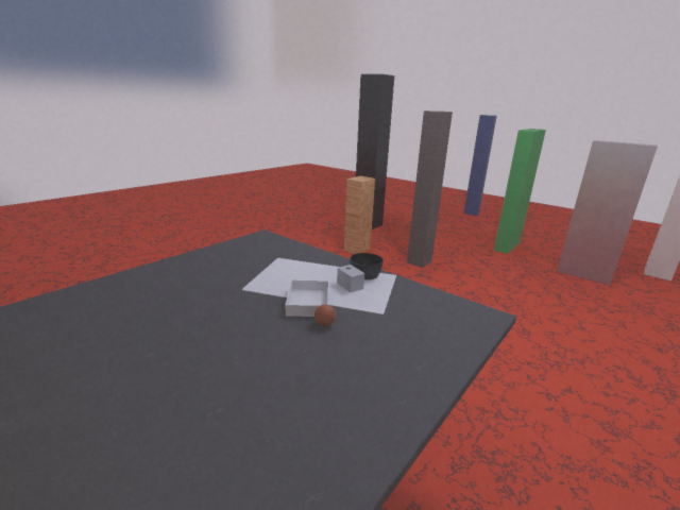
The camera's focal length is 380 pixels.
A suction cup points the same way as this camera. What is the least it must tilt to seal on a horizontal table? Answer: 68°
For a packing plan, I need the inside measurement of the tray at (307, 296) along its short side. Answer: 110 millimetres
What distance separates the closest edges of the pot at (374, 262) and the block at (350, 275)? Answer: 15 millimetres
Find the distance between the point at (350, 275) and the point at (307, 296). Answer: 143 millimetres
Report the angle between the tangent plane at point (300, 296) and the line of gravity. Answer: 90°
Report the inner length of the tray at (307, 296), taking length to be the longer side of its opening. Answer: 148 millimetres
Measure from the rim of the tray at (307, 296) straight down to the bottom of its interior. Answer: 32 millimetres
